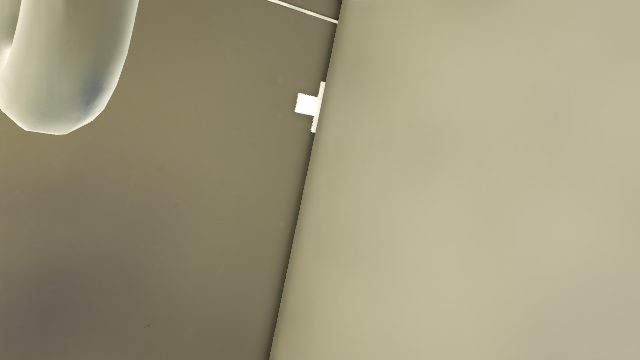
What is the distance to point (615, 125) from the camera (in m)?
0.427

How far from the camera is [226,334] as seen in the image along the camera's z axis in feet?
2.278

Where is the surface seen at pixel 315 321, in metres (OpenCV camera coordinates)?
(-0.005, 0.159, 0.672)

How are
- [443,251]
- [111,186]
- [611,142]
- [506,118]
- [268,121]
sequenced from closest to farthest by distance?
1. [611,142]
2. [506,118]
3. [443,251]
4. [111,186]
5. [268,121]

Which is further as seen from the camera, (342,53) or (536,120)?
(342,53)

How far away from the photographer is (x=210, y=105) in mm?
624

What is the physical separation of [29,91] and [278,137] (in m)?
0.487

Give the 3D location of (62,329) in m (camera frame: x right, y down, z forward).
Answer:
(-0.250, 0.145, 0.580)

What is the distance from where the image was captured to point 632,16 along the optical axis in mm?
425

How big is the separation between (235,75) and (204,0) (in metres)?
0.082

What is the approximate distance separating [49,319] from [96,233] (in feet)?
0.301

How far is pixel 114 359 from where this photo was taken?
0.618m

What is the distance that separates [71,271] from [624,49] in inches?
20.18

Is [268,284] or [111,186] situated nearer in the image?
[111,186]

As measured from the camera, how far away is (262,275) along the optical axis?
2.321ft

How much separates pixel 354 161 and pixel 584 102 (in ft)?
0.850

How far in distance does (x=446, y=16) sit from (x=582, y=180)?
0.690 ft

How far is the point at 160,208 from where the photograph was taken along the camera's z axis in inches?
24.19

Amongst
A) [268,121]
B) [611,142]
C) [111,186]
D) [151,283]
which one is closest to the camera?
[611,142]

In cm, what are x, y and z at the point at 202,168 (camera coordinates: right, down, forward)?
(-12.5, -1.2, 63.3)

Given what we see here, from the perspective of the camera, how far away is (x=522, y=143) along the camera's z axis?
0.485m

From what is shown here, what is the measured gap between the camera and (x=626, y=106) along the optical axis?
1.384 ft

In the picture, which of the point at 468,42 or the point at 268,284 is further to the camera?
the point at 268,284
